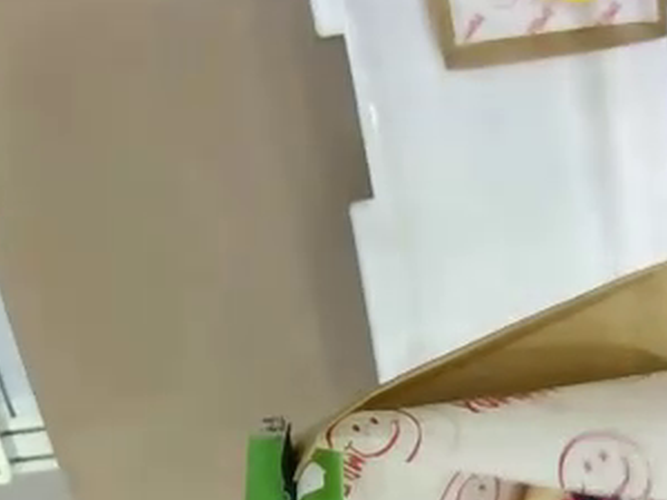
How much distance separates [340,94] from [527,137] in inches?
4.61

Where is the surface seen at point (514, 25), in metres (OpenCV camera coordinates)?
(0.108, -0.132, 0.461)

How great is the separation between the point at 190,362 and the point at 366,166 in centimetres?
17.4

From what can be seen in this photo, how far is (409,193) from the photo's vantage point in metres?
0.490

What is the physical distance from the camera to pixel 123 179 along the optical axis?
49.0 centimetres

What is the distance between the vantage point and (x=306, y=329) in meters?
0.523

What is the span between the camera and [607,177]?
0.491 metres

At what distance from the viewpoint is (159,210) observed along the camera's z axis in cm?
49.7

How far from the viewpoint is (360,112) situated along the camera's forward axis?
1.514 feet

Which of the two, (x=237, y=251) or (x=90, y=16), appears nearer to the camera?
(x=90, y=16)

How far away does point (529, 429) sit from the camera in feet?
0.514

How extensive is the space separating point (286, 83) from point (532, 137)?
15.2cm

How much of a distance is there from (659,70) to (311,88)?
0.717 ft

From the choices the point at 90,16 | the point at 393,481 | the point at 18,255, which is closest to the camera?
the point at 393,481

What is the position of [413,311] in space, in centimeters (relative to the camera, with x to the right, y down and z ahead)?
(5.1, 3.9, 51.1)

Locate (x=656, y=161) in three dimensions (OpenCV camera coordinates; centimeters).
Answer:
(20.7, -5.7, 48.9)

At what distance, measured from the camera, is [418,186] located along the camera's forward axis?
489mm

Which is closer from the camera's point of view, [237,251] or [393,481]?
[393,481]

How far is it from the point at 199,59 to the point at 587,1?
235mm

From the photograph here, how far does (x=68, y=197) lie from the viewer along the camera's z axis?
0.492 m

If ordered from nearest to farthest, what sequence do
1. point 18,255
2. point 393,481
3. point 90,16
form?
1. point 393,481
2. point 90,16
3. point 18,255

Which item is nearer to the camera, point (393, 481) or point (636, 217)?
point (393, 481)

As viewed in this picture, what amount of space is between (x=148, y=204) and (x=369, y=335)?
165 millimetres
